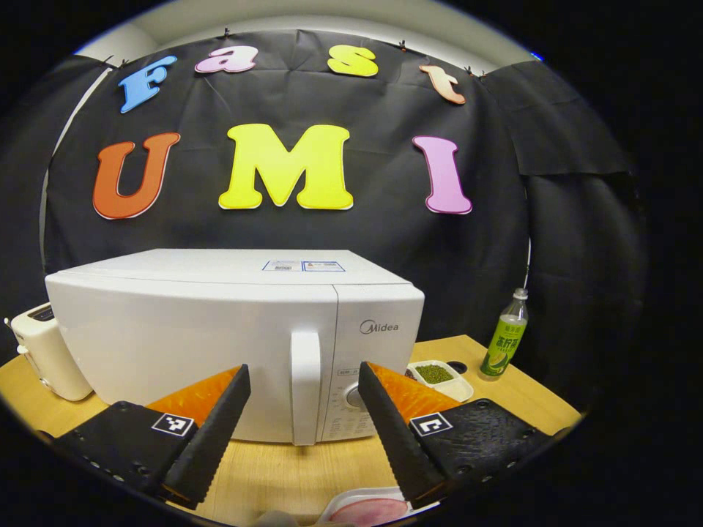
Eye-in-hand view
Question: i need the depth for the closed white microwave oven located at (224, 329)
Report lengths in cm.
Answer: roughly 14.4 cm

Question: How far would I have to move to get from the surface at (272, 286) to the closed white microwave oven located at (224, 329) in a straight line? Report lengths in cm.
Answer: roughly 5.1 cm

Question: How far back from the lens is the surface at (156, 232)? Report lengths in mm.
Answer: roughly 425 mm

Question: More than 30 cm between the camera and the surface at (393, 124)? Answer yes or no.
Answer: yes

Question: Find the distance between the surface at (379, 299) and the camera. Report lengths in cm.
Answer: roughly 16.7 cm

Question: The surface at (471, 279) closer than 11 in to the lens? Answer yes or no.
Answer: no

